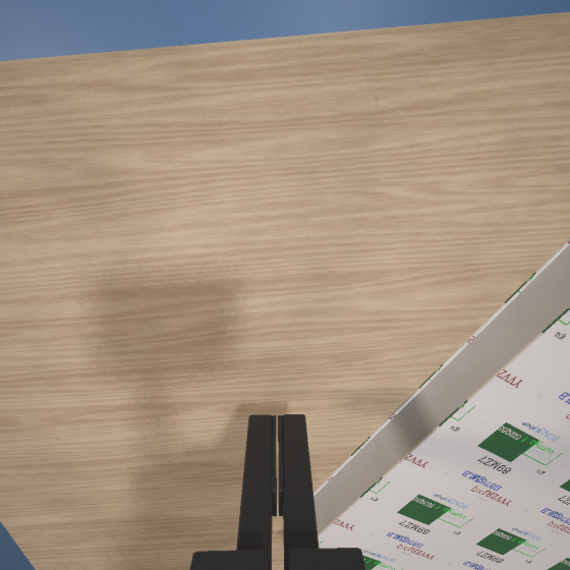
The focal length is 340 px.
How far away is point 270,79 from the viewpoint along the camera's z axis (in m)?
0.112

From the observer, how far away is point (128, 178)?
12.5 centimetres

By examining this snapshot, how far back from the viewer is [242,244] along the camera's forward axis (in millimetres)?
136

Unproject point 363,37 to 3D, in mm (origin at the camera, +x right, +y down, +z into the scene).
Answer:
(25, -78, 108)

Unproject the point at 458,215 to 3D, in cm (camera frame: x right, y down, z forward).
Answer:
(6.7, -2.7, 13.3)

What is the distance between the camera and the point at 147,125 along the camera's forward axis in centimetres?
11.7

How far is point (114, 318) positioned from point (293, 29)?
0.934 metres

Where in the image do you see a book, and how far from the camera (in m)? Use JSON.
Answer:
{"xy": [471, 451], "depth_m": 0.155}

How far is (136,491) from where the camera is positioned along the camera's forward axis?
200 millimetres

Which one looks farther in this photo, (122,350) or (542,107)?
(122,350)

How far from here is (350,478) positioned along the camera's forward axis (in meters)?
0.183

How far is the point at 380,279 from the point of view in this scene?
0.144 m

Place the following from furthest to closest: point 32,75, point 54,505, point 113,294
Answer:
point 54,505 → point 113,294 → point 32,75

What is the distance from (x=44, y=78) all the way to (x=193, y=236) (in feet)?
0.223

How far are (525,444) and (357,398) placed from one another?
75mm

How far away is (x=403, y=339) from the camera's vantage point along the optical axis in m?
0.158

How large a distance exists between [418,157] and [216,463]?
183 mm

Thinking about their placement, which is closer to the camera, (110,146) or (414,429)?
(110,146)
